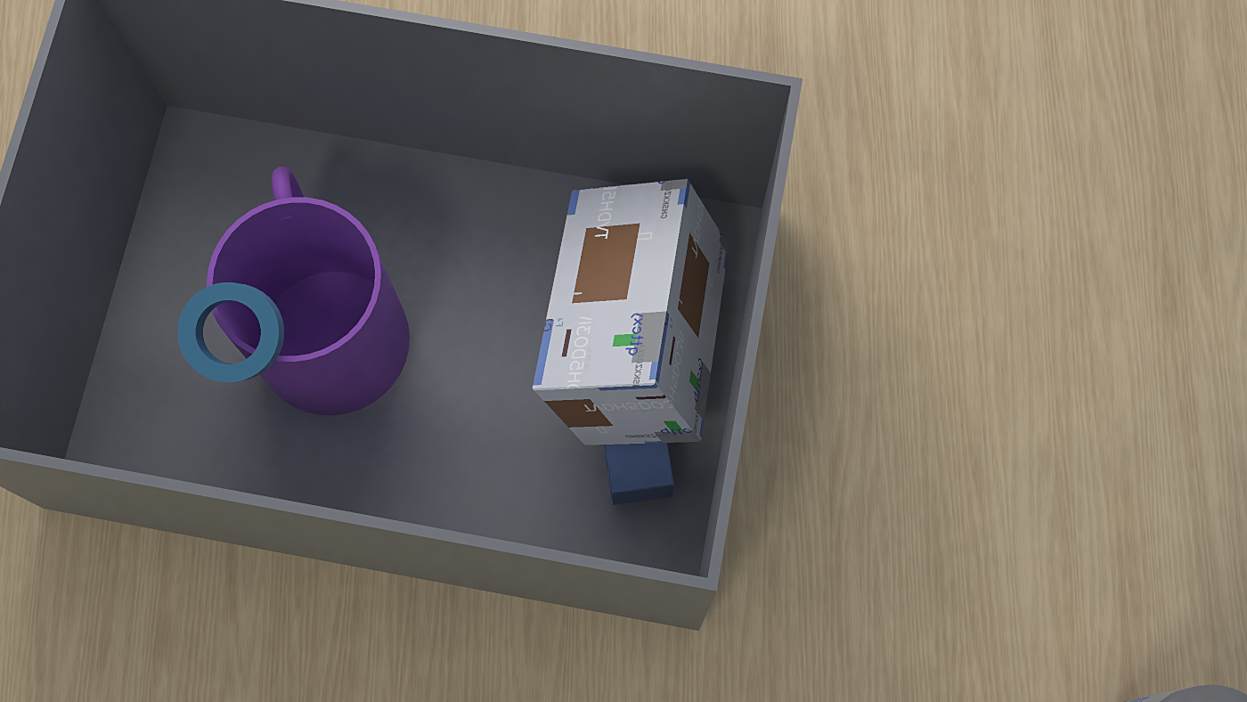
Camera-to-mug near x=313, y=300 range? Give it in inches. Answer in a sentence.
The mug near x=313, y=300 sits about 36.3 in away.

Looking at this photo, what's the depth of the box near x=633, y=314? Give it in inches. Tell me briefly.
Around 32.0 in.

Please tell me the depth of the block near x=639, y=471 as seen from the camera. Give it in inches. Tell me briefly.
33.9 in from the camera.

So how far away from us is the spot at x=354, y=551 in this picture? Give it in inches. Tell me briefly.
Roughly 32.3 in.

